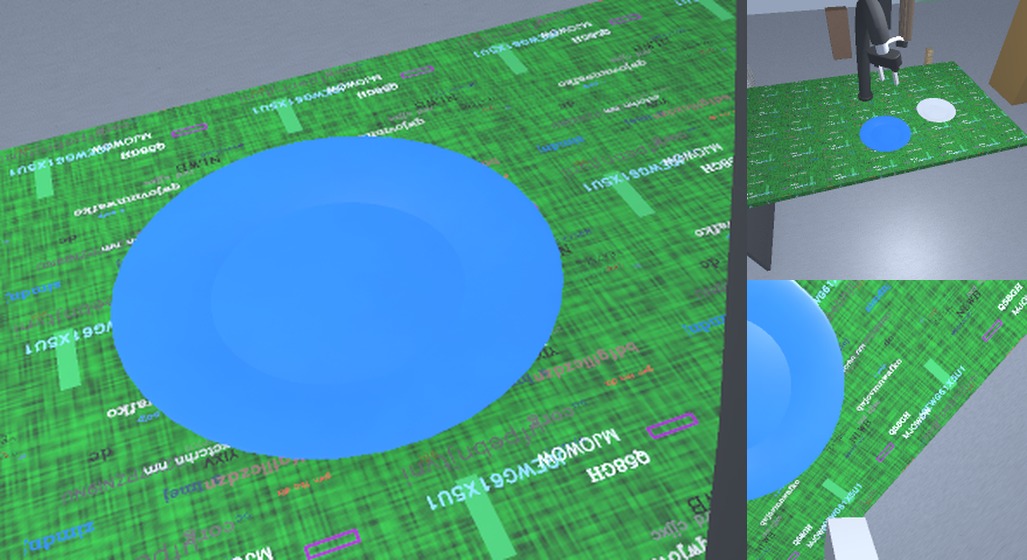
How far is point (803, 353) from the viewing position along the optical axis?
40.4 cm

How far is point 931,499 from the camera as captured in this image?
1.415 m

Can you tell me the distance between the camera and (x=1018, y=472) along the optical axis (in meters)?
1.504

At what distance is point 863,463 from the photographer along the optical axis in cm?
47.9

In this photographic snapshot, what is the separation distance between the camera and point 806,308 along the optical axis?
0.387 m
